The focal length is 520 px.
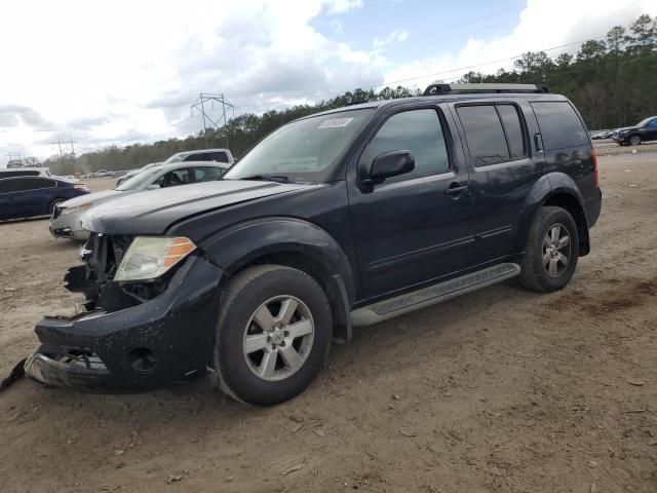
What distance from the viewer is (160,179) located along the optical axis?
991 centimetres

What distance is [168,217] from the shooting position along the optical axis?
2.88m

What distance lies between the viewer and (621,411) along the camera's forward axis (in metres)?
2.79

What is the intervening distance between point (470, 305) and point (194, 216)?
9.22 ft

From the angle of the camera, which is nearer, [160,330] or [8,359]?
[160,330]

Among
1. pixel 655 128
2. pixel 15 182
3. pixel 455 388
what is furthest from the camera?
pixel 655 128

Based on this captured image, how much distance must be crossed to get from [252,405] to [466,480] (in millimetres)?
1255

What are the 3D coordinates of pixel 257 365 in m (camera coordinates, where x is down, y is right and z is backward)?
(0.69, -0.42, -3.03)

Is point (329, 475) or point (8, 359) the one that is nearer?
point (329, 475)

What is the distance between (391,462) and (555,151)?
3.56 meters

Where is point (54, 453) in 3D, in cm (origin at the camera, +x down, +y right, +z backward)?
(110, -145, -276)

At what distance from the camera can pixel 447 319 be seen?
4387mm

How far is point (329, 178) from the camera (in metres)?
3.43

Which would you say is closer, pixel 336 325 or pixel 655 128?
pixel 336 325

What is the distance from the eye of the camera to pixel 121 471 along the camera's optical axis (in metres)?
2.57

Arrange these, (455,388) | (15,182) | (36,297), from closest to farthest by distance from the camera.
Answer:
(455,388), (36,297), (15,182)

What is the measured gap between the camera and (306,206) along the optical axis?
10.6 feet

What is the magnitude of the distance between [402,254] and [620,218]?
21.1 feet

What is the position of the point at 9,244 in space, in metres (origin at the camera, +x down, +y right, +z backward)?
(-0.03, -6.60, -10.77)

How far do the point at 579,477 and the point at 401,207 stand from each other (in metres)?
1.95

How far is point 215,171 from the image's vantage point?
10.5 meters

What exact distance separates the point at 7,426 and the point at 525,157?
14.3 ft

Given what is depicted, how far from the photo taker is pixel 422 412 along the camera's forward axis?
2.92m
